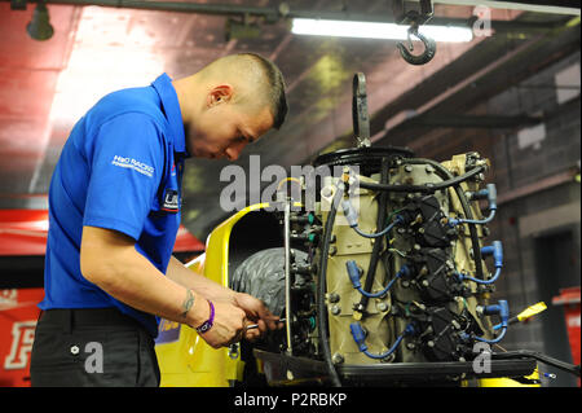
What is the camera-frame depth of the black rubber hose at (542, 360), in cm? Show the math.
Edges: (493, 352), (580, 371)
Actual span parallel to the image plane ≈ 25.0 cm
Span in pixels = √((580 − 493)² + (371 − 352)²) = 89 px
Focal length ≈ 600 px
Depth = focal length × actual span ÷ span in pixels = 600 × 25.0 ÷ 89 = 168.5 cm
